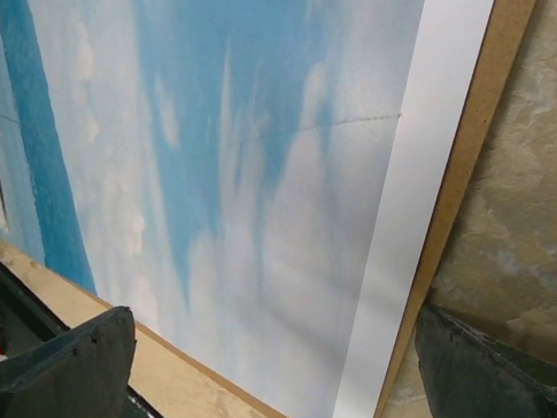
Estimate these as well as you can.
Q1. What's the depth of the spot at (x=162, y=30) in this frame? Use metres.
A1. 0.159 metres, roughly.

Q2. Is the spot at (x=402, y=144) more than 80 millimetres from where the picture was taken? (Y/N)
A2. Y

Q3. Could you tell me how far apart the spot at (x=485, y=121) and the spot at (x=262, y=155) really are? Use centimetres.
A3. Straight line: 6.7 centimetres.

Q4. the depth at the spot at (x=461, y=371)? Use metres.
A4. That's 0.108 metres.

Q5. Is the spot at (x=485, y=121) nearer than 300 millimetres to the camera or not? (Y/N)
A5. Y

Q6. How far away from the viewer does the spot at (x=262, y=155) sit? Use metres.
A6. Its depth is about 0.156 metres.

